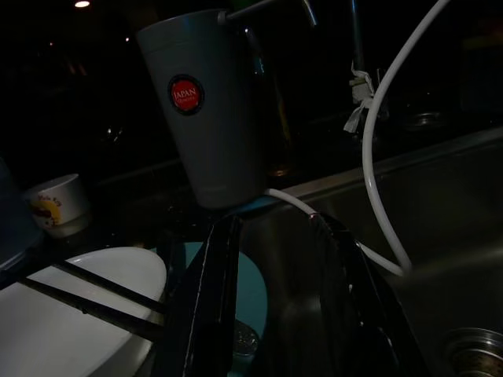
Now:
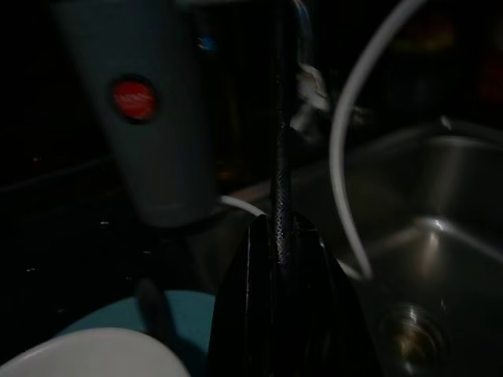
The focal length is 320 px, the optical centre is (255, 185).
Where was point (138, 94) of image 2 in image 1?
[189, 91]
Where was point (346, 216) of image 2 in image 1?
[376, 199]
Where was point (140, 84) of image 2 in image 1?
[190, 82]
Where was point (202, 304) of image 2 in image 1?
hidden
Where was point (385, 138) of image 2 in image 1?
[455, 140]
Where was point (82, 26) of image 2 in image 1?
[152, 44]
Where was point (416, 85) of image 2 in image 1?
[496, 82]
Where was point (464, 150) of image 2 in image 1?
out of view
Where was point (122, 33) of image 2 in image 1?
[177, 45]
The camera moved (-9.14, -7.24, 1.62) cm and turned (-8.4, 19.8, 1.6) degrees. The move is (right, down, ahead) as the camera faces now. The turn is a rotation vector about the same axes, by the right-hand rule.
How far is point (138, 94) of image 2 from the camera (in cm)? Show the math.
In image 1: (189, 91)
Lens distortion: small
With the camera's turn undone = (189, 91) rotated by (8.4, -19.8, -1.6) degrees = (46, 21)
Parallax in x = 46 − 138 = -92 px
Pixels from centre = 46 − 255 = -209 px
Depth = (focal length × move right − pixels from centre × move ahead) / parallax = (320 × (-9.14) − (-209) × 1.62) / (-92) = (-2924.8 − (-338.58)) / (-92) = -2586.22 / (-92) = 28.1 cm
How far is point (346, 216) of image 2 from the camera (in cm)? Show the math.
In image 1: (376, 199)
Lens distortion: small
With the camera's turn undone = (376, 199) rotated by (8.4, -19.8, -1.6) degrees = (260, 150)
Parallax in x = 260 − 346 = -86 px
Pixels from centre = 260 − 255 = 5 px
Depth = (focal length × move right − pixels from centre × move ahead) / parallax = (320 × (-9.14) − 5 × 1.62) / (-86) = (-2924.8 − 8.1) / (-86) = -2932.9 / (-86) = 34.1 cm
